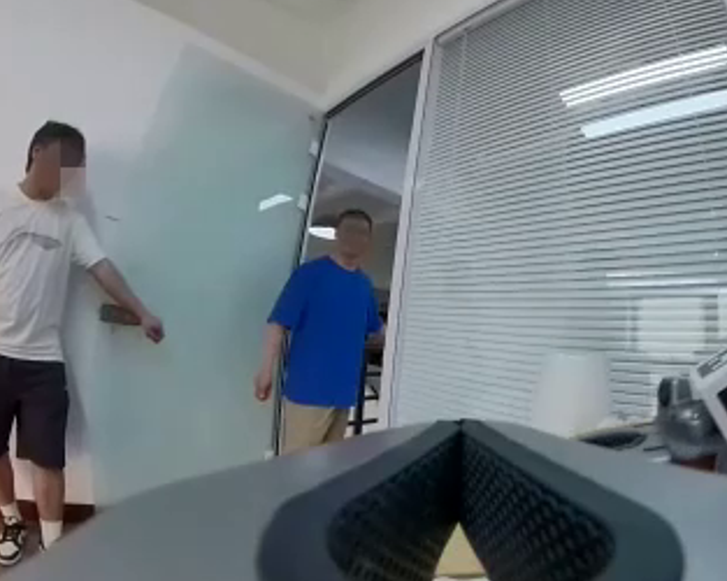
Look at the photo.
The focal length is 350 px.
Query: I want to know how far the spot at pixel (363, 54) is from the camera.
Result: 1728 millimetres
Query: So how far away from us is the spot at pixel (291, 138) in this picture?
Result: 1893 millimetres
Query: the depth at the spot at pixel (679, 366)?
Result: 502 millimetres
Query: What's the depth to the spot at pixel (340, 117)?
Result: 1932 millimetres
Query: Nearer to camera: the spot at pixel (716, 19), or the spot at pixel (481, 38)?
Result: the spot at pixel (716, 19)
